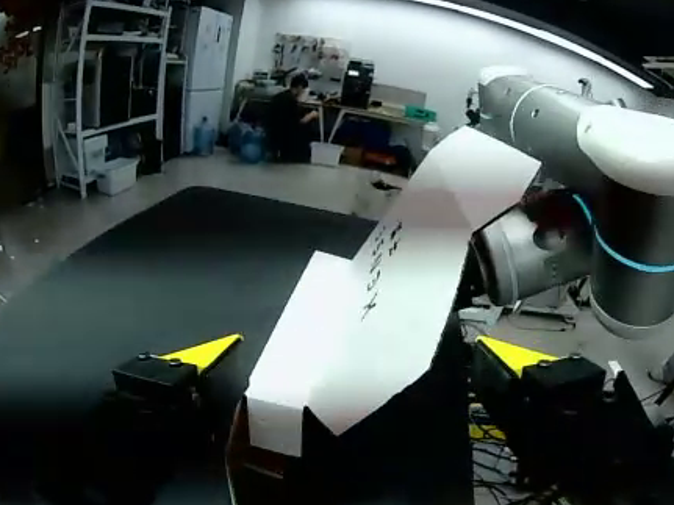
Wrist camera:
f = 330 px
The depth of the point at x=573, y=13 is 2.82 m.
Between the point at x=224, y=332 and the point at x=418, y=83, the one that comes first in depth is the point at x=224, y=332.
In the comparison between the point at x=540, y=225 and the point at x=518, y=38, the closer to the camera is the point at x=540, y=225.
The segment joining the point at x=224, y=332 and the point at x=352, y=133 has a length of 4.27 m.
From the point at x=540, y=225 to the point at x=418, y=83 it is 4.67 m.
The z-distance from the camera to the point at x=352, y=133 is 4.30 m.
